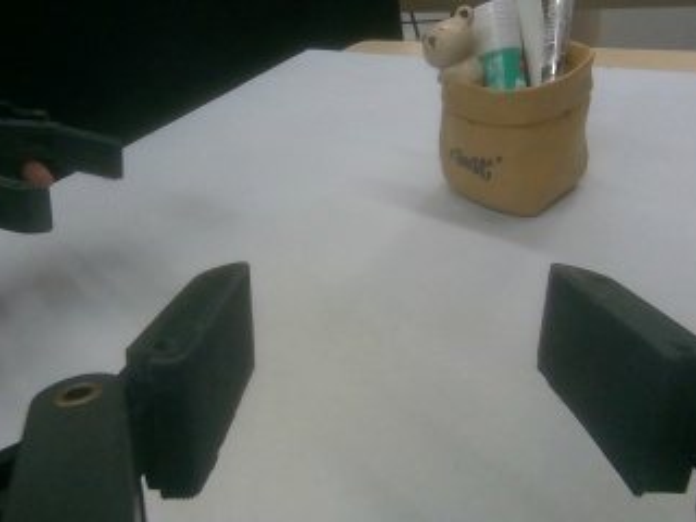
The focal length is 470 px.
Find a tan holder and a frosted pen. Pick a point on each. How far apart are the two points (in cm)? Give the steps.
Tan holder: at (512, 153), depth ≈ 24.5 cm
Frosted pen: at (551, 40), depth ≈ 25.0 cm
Gap across the image ≈ 6.6 cm
Depth gap = 25.0 - 24.5 = 0.5 cm
Distance = sqrt(gap across the image^2 + depth gap^2) = sqrt(6.6^2 + 0.5^2) = 6.6 cm
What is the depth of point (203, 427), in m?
0.07
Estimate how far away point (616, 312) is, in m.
0.08
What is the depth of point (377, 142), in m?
0.39
